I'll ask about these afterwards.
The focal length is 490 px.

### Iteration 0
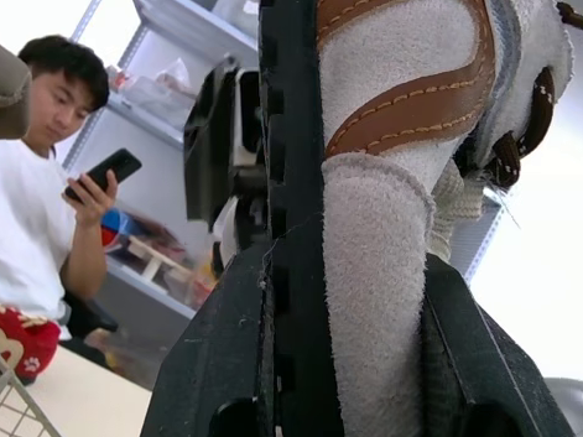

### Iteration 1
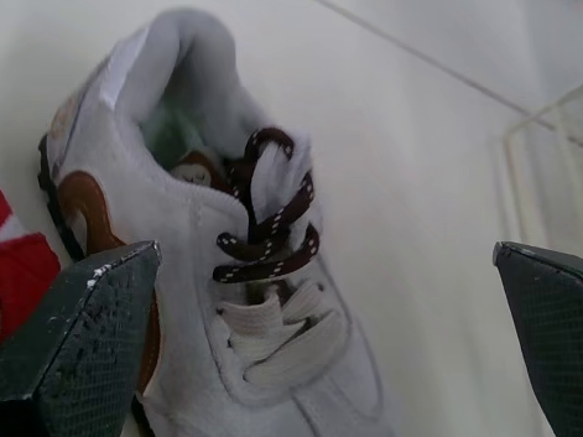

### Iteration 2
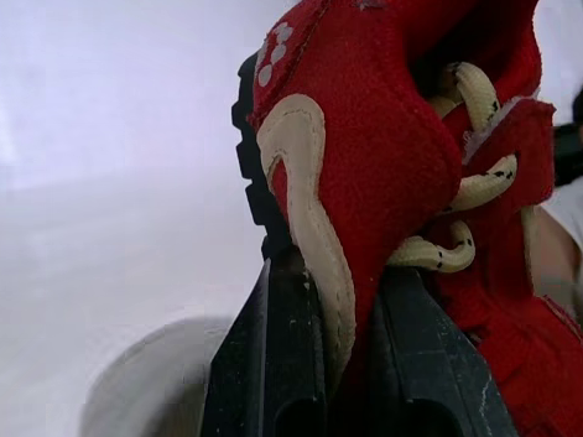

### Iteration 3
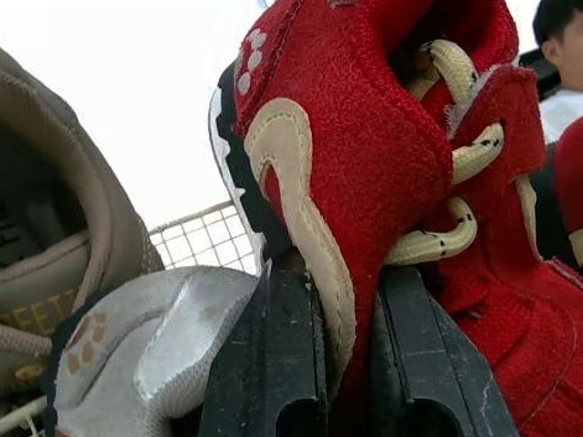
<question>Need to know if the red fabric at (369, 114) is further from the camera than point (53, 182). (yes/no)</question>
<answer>No</answer>
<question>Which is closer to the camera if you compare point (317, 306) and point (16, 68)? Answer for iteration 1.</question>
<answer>point (317, 306)</answer>
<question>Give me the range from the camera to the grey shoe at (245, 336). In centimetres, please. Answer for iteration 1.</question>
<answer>13.1</answer>
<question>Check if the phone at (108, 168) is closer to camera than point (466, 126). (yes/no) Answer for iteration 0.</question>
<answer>No</answer>
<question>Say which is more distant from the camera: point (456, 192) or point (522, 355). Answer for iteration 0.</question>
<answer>point (456, 192)</answer>
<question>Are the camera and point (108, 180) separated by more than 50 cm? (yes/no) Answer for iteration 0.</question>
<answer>Yes</answer>
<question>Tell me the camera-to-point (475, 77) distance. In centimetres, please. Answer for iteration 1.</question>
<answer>33.7</answer>
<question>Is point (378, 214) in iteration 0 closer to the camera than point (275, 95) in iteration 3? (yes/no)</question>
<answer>Yes</answer>
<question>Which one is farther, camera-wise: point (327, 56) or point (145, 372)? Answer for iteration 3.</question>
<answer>point (145, 372)</answer>
